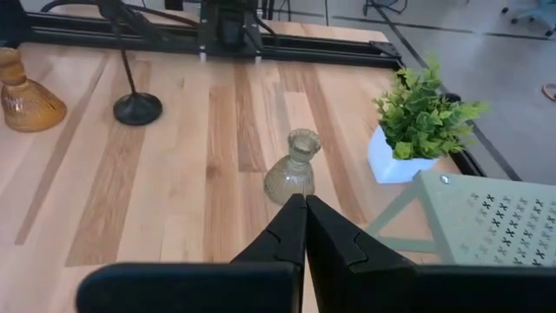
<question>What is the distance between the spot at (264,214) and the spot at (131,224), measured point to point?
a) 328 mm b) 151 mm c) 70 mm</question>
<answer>b</answer>
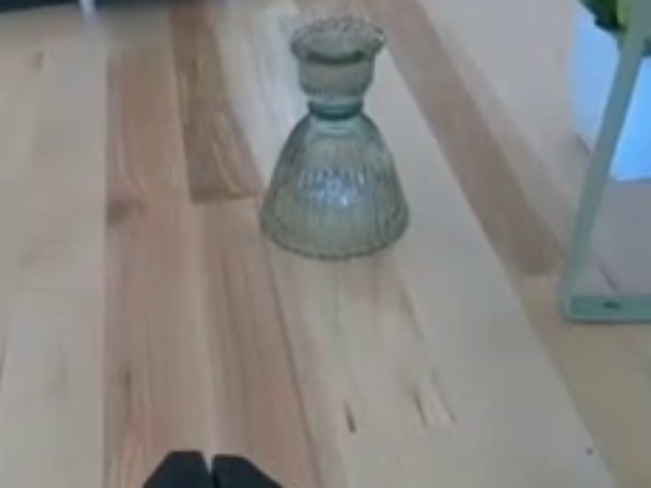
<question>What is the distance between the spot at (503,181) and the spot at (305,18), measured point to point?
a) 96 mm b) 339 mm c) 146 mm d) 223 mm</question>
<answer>d</answer>
